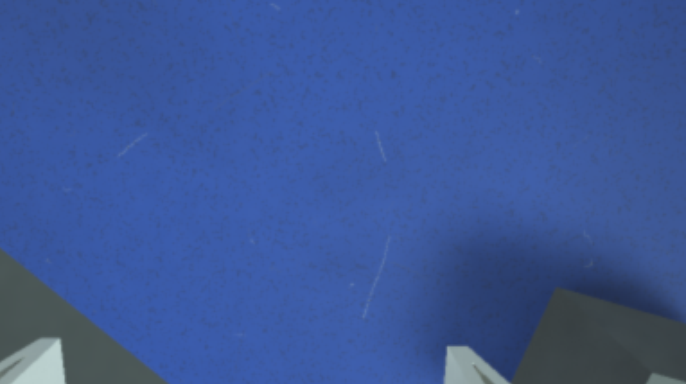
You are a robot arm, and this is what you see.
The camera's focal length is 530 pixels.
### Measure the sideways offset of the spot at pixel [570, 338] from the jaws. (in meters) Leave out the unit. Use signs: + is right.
0.088

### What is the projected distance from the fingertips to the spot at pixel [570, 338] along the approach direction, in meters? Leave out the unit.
0.062

